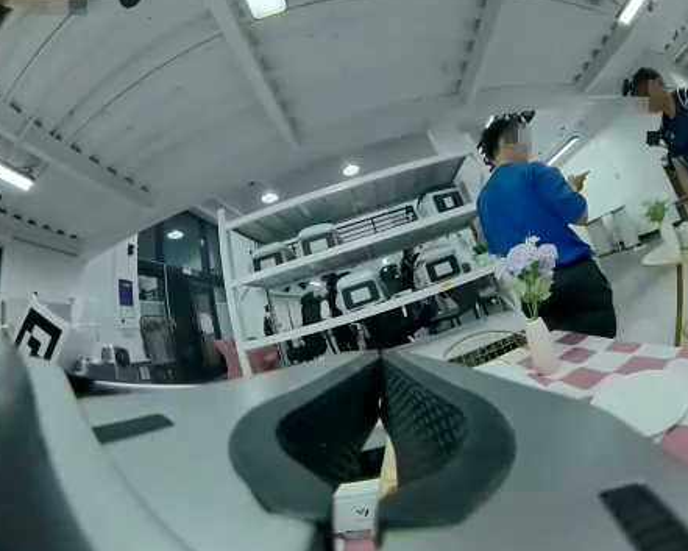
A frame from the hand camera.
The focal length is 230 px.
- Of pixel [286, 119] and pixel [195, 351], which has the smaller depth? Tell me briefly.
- That would be pixel [286, 119].
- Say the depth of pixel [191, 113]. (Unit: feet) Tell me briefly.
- About 5.3 ft from the camera.
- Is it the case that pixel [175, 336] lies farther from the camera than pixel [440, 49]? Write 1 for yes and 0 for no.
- 1
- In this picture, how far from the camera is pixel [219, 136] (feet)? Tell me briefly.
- Around 6.5 ft.
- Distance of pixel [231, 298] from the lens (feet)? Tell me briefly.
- About 5.2 ft.
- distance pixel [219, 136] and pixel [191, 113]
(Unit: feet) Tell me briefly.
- Roughly 1.3 ft in a straight line.
